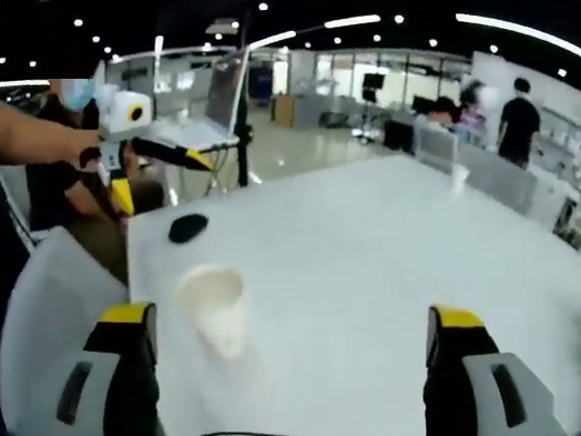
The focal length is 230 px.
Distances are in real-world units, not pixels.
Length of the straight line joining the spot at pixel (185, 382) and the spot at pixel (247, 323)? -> Approximately 0.124 m.
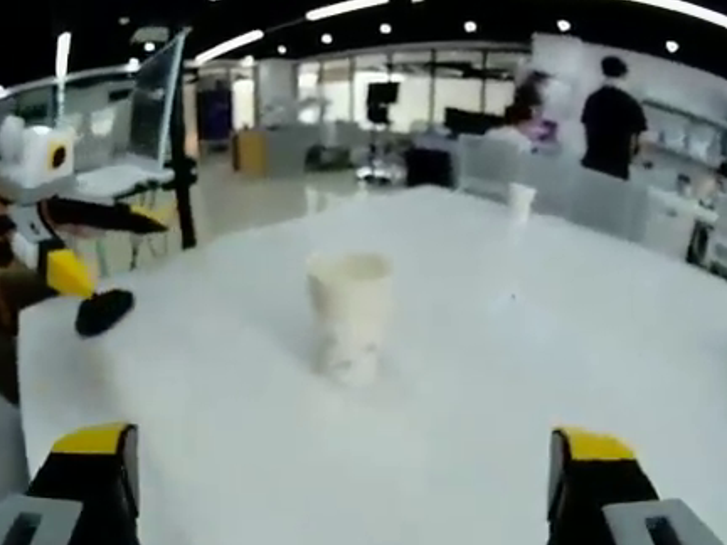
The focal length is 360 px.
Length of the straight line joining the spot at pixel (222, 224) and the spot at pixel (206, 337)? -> Approximately 3.086 m.
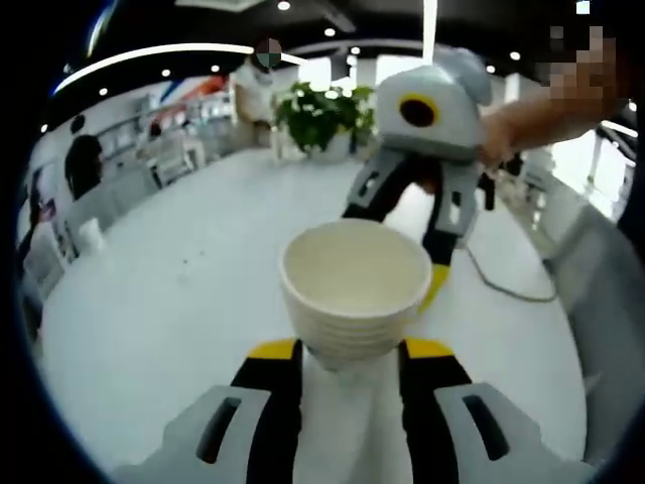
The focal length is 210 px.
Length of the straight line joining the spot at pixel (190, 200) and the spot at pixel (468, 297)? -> Approximately 0.672 m.
